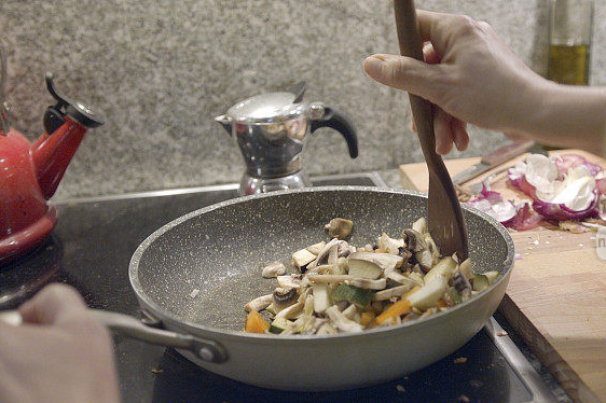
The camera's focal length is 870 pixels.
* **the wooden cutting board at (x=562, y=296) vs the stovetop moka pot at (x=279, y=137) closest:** the wooden cutting board
